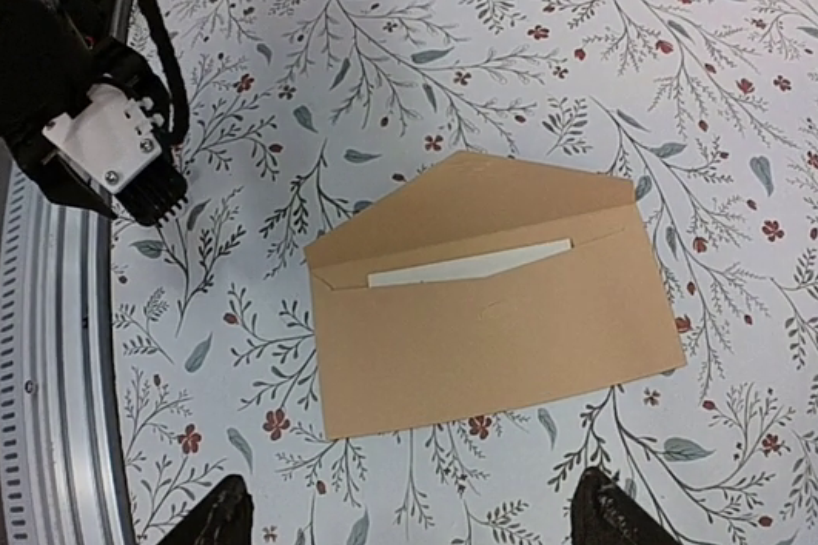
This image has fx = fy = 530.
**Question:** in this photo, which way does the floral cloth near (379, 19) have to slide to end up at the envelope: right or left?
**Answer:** right

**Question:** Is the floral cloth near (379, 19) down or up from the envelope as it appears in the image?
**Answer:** up

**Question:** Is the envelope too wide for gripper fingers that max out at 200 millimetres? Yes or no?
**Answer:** no

